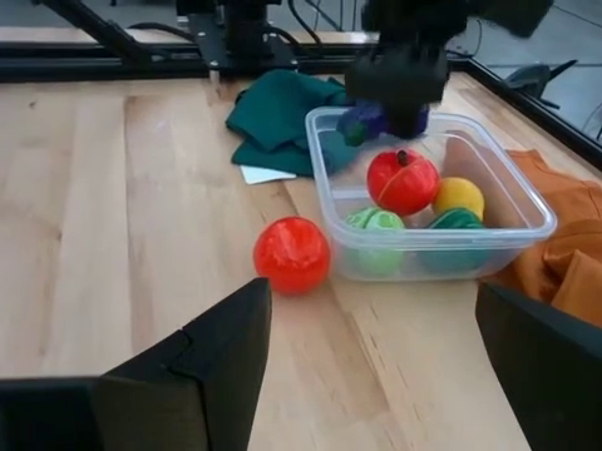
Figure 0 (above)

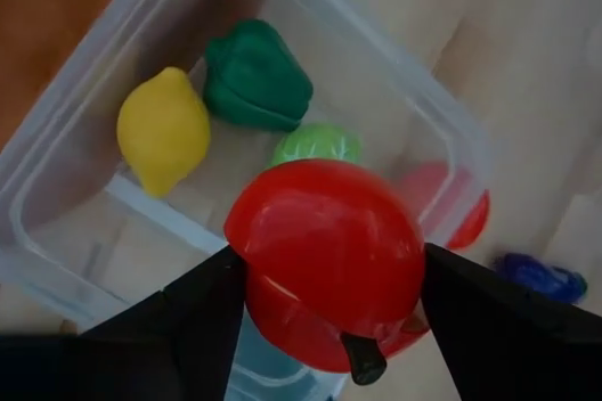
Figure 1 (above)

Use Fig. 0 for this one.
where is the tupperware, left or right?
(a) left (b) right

b

